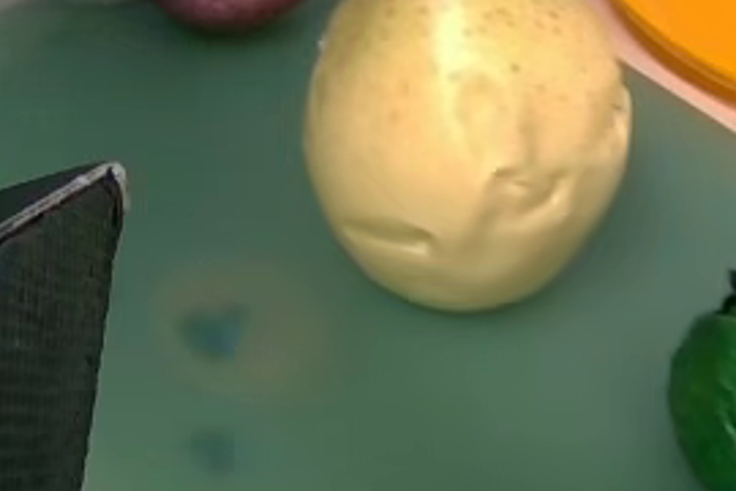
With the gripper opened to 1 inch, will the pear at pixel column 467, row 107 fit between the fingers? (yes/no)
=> No
